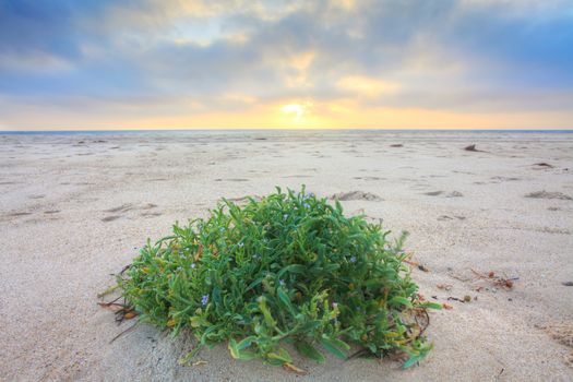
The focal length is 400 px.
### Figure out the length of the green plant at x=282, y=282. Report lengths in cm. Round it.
Roughly 56 centimeters at its longest.

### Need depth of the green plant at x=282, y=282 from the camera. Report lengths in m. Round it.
It's about 0.67 meters away.

